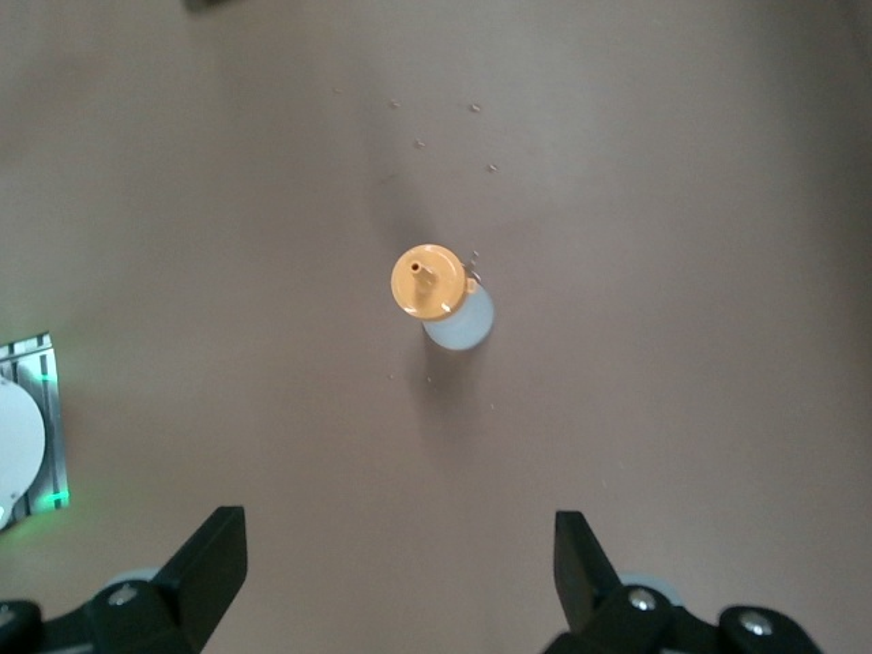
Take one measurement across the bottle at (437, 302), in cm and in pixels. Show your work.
True span ≈ 4.4 cm
Endpoints: (420, 319), (466, 275)
Apparent span = √((466 − 420)² + (319 − 275)²) = 64 px
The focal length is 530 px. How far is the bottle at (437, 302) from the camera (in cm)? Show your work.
Distance = focal length × true span / apparent span = 530 × 4.4 / 64 = 36.4 cm
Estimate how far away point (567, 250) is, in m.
0.512
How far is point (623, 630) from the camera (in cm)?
9.5
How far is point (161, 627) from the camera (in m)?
0.094
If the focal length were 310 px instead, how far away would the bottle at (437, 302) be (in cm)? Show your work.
Distance = focal length × true span / apparent span = 310 × 4.4 / 64 = 21.3 cm
